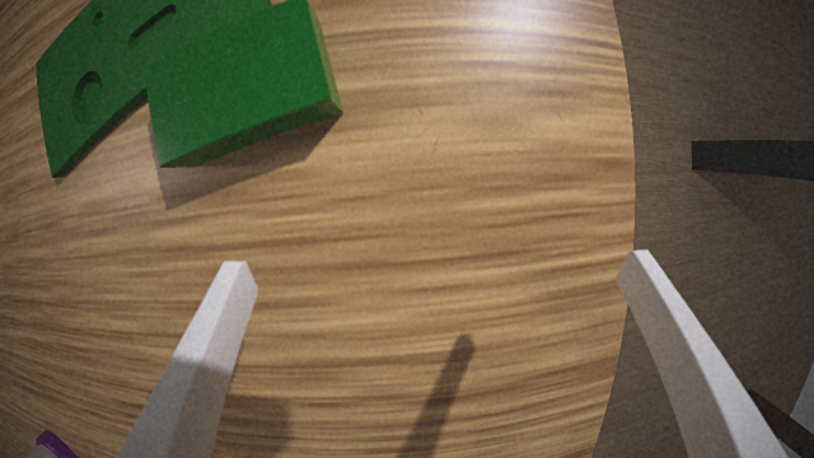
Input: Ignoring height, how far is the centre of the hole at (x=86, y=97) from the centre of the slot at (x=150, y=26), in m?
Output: 0.059 m.
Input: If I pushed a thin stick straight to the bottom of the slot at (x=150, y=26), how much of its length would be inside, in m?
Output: 0.005 m.
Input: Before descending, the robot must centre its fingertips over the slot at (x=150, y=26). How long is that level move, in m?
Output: 0.179 m.
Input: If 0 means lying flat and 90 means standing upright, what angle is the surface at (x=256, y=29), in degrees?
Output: 0°.
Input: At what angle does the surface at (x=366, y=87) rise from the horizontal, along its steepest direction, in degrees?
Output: 0°.
